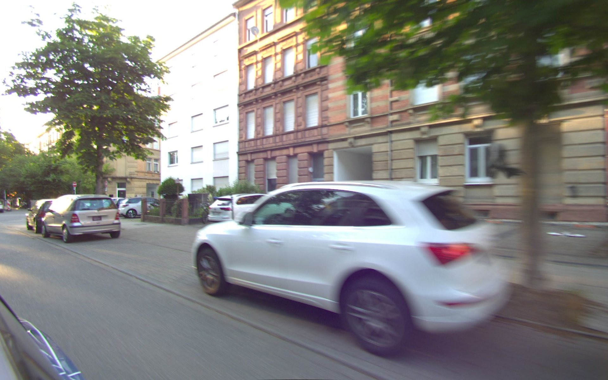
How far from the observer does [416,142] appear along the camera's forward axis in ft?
49.2

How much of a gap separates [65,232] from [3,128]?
6855cm

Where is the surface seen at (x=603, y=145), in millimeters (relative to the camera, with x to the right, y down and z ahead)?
(10141, -1408, 10551)

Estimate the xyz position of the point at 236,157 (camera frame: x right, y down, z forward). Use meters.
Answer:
(-4.79, -2.30, 23.99)

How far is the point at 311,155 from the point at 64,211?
1274 centimetres

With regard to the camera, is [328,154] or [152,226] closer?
[152,226]

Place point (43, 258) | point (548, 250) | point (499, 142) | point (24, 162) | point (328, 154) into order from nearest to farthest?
point (548, 250) < point (43, 258) < point (499, 142) < point (328, 154) < point (24, 162)

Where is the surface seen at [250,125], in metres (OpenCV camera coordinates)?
(-3.57, -4.53, 23.14)

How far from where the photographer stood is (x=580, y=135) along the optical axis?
10.9 meters

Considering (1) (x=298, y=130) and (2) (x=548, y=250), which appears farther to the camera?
(1) (x=298, y=130)

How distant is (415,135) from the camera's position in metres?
14.7

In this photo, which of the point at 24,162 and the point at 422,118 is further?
the point at 24,162

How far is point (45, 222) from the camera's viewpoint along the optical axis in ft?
38.9

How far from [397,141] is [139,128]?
42.5ft

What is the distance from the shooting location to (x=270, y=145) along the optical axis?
21.5m

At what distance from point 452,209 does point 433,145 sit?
12694mm

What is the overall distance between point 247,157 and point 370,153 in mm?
8883

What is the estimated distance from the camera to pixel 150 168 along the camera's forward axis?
46.2 meters

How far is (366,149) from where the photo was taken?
61.1ft

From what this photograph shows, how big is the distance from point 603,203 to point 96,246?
1652cm

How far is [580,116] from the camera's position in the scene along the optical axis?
10919 mm

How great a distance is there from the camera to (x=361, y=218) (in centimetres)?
317

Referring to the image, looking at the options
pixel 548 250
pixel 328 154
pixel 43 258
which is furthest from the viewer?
pixel 328 154
